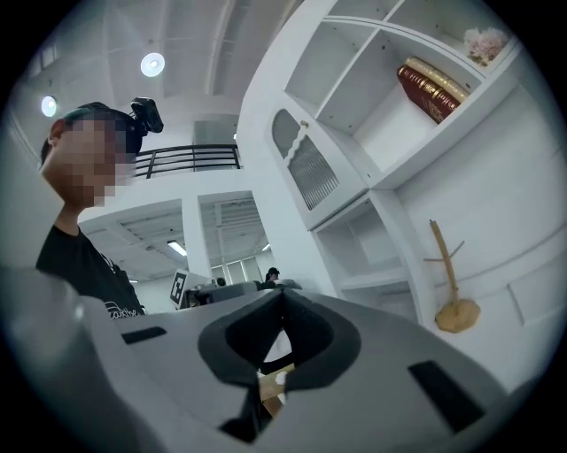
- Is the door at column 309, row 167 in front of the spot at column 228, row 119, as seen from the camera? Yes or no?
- yes
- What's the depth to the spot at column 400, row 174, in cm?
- Around 28.5 cm.
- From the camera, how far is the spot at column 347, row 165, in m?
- Close to 0.332 m.
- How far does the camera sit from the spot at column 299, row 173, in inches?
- Roughly 21.1 in from the viewpoint.
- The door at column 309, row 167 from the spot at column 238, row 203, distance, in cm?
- Roughly 212.1 cm.
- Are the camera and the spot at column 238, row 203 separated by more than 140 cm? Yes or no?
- yes
